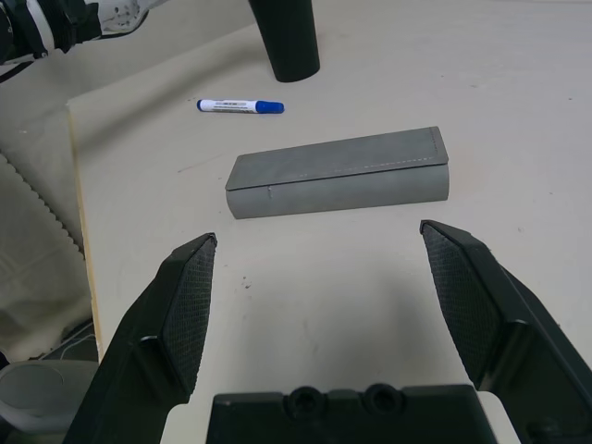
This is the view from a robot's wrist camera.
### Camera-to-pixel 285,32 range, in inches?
~15.3 in

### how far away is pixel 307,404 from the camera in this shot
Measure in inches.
~2.5 in

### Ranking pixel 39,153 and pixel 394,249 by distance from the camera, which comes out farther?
pixel 39,153

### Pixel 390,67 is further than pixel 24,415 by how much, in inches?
~2.8 in

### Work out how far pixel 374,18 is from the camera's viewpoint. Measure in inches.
~21.4 in

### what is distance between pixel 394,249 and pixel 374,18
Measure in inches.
~18.2 in

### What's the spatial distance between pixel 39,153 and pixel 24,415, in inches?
~30.0 in

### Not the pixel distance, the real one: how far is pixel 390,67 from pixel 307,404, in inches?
~16.1 in

